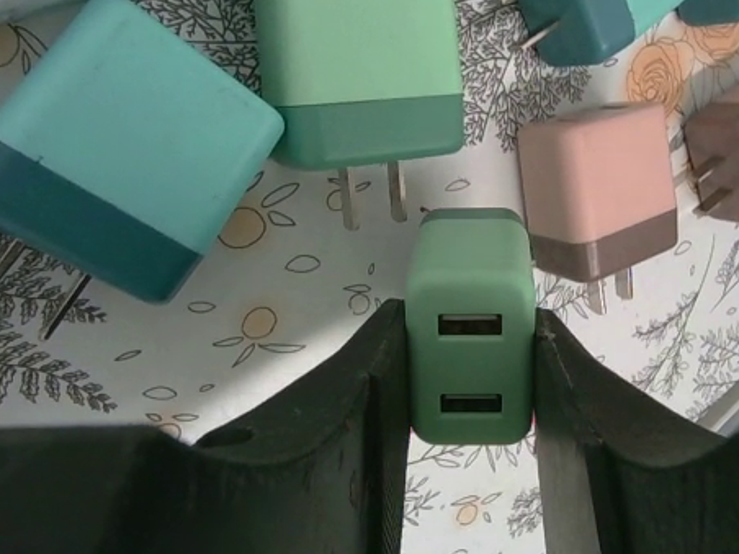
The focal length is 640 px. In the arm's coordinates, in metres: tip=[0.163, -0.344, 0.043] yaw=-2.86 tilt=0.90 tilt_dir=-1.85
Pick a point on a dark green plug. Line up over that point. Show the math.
Dark green plug: pixel (470, 317)
Where the gripper would land: (403, 290)
Error right in the picture ≈ -0.015 m, ignoring height (the point only appears right of the landing spot because of the viewpoint)
Error up in the picture ≈ 0.007 m, ignoring height (the point only appears below the landing spot because of the viewpoint)
Picture right, in the arm's axes = (cos(yaw), sin(yaw)) = (cos(-2.86), sin(-2.86)) = (-0.961, -0.278)
Picture up, in the arm's axes = (-sin(yaw), cos(yaw)) = (0.278, -0.961)
Move = error right × picture right + error up × picture up = -0.015 × (-0.961, -0.278) + 0.007 × (0.278, -0.961) = (0.016, -0.003) m
Goal = tip + move = (0.163, -0.344) + (0.016, -0.003) = (0.179, -0.347) m
Length of the move = √(0.016² + (-0.003)²) = 0.016 m
Lined up before the move (within 0.02 m)? 0.016 < 0.02, so yes
